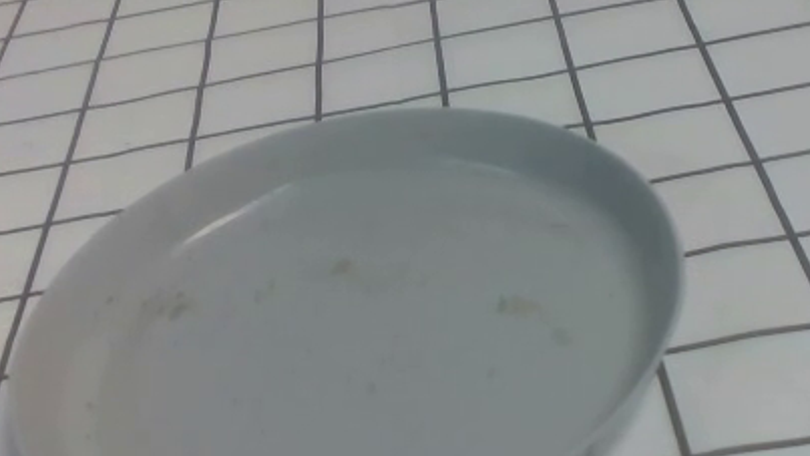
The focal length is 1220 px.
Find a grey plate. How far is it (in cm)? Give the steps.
Location: (334, 356)
Edges: (15, 431), (678, 265)
Span in pixels = √((678 − 15)² + (431 − 265)²) = 683 px
Physical span ≈ 19.3 cm
Distance from the camera = focal length × physical span / span in pixels = 1220 × 19.3 / 683 = 34.5 cm
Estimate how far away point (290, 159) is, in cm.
44.0
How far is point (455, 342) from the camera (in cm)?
36.2
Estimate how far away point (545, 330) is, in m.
0.36
